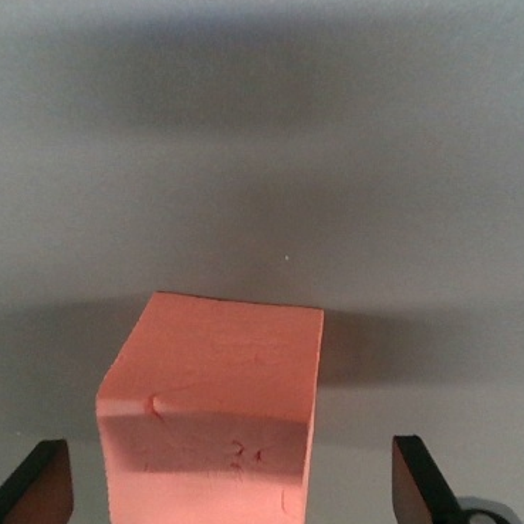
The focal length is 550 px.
how much do i slide the jaws over and up or down so they're lined up on the block @ (205, 398)
Answer in cm. Just the number. Count right and down as positive.
=> (-0.7, -2.4)
